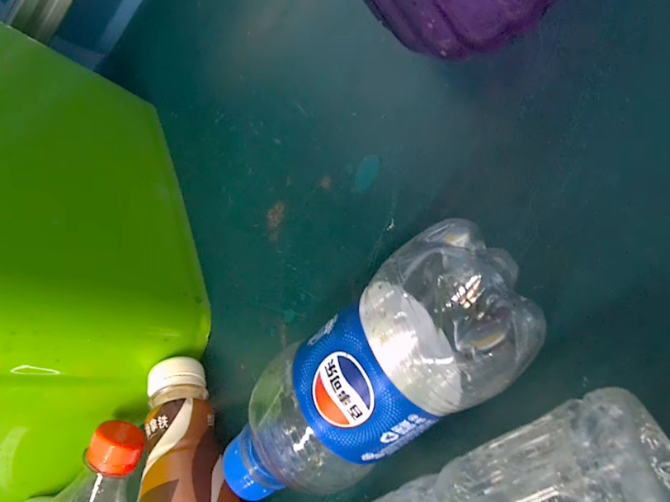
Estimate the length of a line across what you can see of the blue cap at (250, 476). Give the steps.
Real size ≈ 2.8 cm
Edge pixels: (230, 444), (264, 498)
Size in the image = √((264 − 230)² + (498 − 444)²) = 64 px
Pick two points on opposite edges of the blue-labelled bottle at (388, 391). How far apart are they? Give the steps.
Real size ≈ 5.2 cm
Edge pixels: (326, 323), (423, 430)
Size in the image = √((423 − 326)² + (430 − 323)²) = 144 px
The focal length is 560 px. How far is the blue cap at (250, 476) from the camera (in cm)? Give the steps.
Depth = focal length × real size ÷ size in the image = 560 × 2.8 ÷ 64 = 24.5 cm
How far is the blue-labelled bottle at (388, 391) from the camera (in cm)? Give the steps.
Depth = focal length × real size ÷ size in the image = 560 × 5.2 ÷ 144 = 20.2 cm
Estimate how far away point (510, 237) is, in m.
0.24
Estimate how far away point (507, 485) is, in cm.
16.6
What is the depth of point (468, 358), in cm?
18.8
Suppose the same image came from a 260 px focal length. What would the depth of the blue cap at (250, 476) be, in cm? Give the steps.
Depth = focal length × real size ÷ size in the image = 260 × 2.8 ÷ 64 = 11.4 cm
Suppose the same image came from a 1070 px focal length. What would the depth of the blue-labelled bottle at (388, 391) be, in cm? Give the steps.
Depth = focal length × real size ÷ size in the image = 1070 × 5.2 ÷ 144 = 38.6 cm
